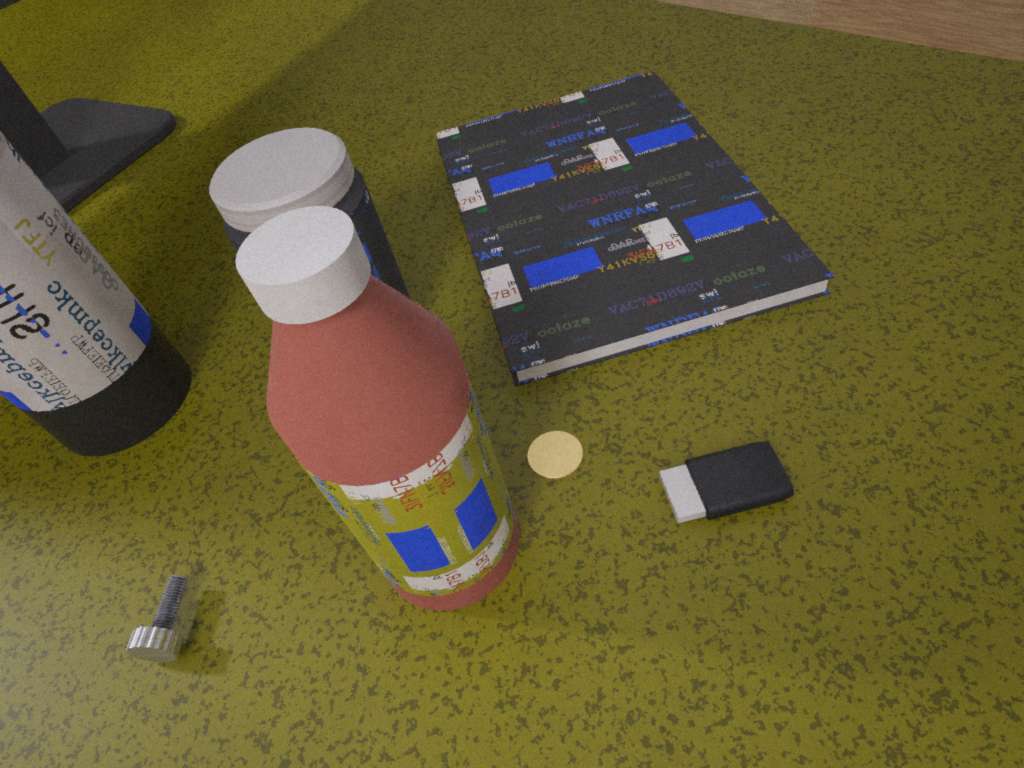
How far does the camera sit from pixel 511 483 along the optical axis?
0.989ft

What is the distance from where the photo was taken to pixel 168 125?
0.581 meters

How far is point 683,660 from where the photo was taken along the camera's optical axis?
0.794ft

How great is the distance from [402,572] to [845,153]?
0.361 metres

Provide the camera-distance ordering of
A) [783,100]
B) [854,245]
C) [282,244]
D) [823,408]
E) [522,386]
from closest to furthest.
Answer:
1. [282,244]
2. [823,408]
3. [522,386]
4. [854,245]
5. [783,100]

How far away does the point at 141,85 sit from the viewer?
2.188 feet

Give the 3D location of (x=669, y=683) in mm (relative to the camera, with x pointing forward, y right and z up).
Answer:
(238, 56, -106)

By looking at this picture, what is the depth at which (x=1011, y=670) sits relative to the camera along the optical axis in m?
0.223

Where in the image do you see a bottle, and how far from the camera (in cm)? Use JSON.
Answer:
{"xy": [380, 411], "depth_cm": 18.1}

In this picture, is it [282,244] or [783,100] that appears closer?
[282,244]

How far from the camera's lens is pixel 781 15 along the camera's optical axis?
229.1 cm

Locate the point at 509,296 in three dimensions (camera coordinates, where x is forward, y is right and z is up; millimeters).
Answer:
(362, -1, 47)

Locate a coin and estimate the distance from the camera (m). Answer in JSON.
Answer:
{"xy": [555, 455], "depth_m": 0.305}

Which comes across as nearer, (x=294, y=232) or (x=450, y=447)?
(x=294, y=232)

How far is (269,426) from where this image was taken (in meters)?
0.348

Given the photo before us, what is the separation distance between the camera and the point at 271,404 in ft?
0.633

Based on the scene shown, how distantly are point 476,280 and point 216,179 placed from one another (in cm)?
15.0

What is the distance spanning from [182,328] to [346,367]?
0.287 m

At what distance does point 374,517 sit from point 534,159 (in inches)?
11.99
